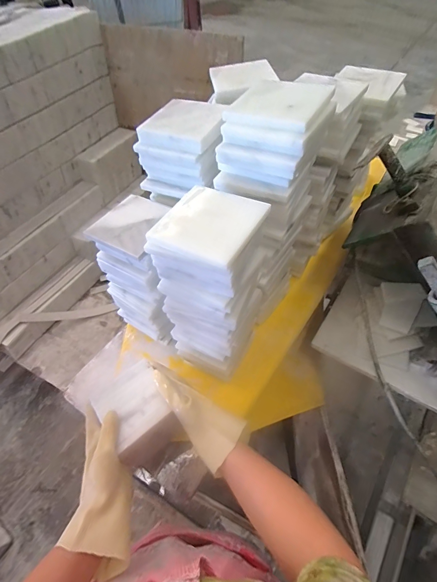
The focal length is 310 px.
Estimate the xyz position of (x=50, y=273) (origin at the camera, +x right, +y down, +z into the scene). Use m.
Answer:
(-0.738, -0.078, 1.364)

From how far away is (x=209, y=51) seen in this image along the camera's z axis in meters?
1.129

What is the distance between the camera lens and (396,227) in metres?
0.448

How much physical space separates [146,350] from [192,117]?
1.378ft

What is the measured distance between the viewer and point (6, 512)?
1135 mm

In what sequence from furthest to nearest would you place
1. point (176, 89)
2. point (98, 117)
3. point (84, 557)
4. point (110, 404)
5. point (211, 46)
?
point (98, 117) → point (176, 89) → point (211, 46) → point (110, 404) → point (84, 557)

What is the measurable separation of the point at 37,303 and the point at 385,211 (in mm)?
1274

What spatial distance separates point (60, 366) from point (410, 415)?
1.280 m

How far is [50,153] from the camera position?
1.288 meters

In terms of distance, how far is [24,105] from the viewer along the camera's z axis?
114.8 centimetres

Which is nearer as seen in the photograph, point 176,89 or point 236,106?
point 236,106

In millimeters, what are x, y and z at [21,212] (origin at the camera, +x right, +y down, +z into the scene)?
(-806, -320, 1274)

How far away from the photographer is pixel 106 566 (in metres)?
0.378

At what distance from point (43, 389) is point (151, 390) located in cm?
122.0

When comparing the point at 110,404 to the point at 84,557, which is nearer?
the point at 84,557

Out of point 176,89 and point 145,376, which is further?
point 176,89

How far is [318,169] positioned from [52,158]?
1.254m

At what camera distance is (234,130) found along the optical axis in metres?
0.359

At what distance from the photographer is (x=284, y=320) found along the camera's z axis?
0.623m

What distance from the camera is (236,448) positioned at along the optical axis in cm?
40.7

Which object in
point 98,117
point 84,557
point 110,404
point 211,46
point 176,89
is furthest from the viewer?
point 98,117

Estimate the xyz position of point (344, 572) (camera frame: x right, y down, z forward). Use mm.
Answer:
(108, 242, 267)

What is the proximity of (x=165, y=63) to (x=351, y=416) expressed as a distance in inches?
61.61
